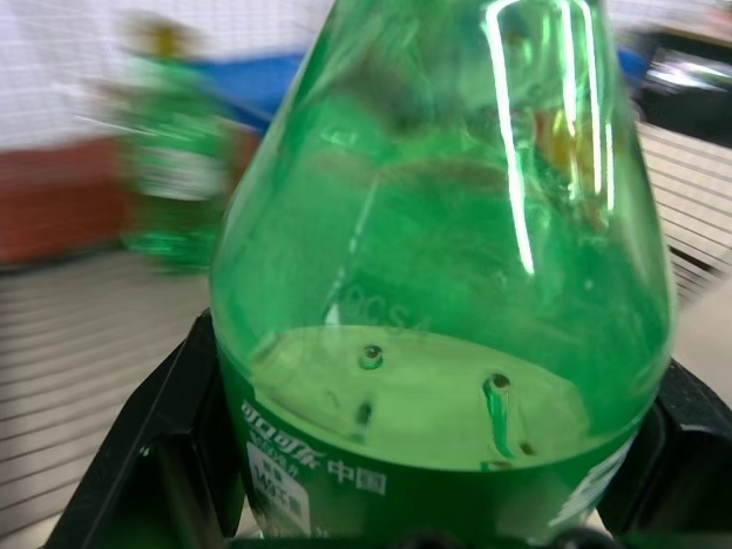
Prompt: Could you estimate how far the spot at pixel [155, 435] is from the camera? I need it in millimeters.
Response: 59 mm, roughly.

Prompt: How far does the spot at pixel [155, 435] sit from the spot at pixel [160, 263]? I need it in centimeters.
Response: Somewhere around 28.2 cm.

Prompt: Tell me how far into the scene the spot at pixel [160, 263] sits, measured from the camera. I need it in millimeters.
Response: Depth: 316 mm.

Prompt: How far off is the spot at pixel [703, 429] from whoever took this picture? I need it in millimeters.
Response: Looks like 61 mm.

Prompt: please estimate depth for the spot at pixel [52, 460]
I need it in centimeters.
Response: The camera is 21.8 cm from the spot at pixel [52, 460].

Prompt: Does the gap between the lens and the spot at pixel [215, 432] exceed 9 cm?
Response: no

